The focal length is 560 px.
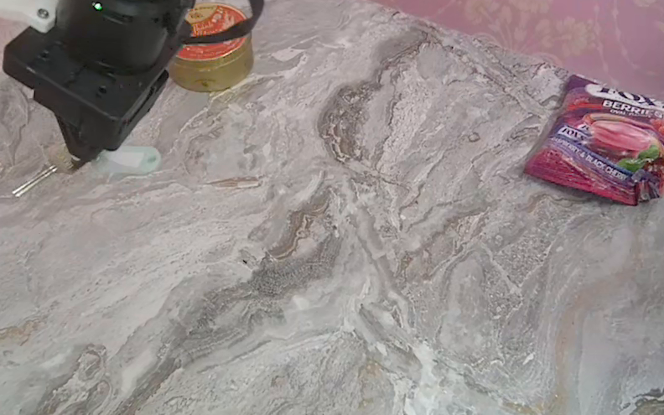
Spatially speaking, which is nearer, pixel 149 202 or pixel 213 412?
pixel 213 412

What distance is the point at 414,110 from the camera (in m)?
0.603

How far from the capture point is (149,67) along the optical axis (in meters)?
0.315

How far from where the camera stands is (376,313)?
18.02 inches

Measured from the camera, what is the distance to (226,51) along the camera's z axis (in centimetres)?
59.8

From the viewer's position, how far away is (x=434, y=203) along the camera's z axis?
20.76 inches

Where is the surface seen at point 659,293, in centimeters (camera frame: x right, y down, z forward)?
(27.3, 6.8, 47.0)

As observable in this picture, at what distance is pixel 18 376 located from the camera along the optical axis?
42.5 centimetres

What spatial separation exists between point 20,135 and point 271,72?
267mm

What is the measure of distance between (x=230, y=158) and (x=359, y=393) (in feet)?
0.842

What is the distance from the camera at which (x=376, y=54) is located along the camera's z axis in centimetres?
66.0

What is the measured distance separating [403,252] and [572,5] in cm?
38.1

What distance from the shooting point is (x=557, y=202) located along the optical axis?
1.732ft

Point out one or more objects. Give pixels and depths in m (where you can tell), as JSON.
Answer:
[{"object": "desk", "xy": [317, 296], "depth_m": 0.468}, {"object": "white tag", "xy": [132, 159]}, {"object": "red-topped tin", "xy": [212, 56]}]

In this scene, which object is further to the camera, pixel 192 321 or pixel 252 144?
pixel 252 144

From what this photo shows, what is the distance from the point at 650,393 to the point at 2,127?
63.7cm

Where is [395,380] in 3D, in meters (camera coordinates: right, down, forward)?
(0.048, 0.122, 0.424)

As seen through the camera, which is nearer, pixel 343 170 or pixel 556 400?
pixel 556 400
